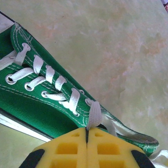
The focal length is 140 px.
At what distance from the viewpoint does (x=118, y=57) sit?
272 millimetres

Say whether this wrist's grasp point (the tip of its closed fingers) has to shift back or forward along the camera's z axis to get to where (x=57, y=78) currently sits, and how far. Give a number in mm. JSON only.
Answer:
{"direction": "forward", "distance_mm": 32}

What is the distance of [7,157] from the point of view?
134mm

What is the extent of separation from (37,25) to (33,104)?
0.12 metres

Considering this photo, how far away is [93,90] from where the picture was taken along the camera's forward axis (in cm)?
21.4

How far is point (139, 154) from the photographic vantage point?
59mm

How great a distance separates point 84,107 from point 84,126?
2.8 centimetres

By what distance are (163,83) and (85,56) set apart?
0.733 feet

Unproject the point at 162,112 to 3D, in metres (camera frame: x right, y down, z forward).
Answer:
(0.169, 0.061, 0.292)

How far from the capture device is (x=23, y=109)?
0.13 meters

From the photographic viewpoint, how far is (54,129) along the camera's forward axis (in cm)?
13.6

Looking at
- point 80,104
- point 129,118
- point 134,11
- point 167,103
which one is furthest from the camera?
point 134,11

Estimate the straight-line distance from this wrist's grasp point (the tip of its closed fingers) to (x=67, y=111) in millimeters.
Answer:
47

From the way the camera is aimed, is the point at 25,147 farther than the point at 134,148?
Yes

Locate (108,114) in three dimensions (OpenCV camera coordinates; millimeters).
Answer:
(25, 31, 139)

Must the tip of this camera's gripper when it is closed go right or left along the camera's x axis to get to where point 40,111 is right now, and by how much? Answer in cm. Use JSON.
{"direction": "left", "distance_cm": 4.5}

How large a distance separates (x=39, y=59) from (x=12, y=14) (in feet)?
0.33

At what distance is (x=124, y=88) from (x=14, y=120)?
0.621 feet

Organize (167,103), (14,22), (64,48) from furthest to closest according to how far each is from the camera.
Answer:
(167,103) → (64,48) → (14,22)

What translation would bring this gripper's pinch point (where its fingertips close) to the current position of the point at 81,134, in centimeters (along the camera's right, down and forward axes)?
(-0.4, 0.0, -1.6)

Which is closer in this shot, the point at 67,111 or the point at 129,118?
the point at 67,111

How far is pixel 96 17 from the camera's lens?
27.6cm

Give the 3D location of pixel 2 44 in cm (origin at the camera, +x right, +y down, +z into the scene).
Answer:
(-7.5, -3.6, 12.6)

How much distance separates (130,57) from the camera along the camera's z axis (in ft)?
0.96

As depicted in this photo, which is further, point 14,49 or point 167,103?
point 167,103

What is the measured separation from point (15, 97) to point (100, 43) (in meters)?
0.18

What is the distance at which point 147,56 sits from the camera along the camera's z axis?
335mm
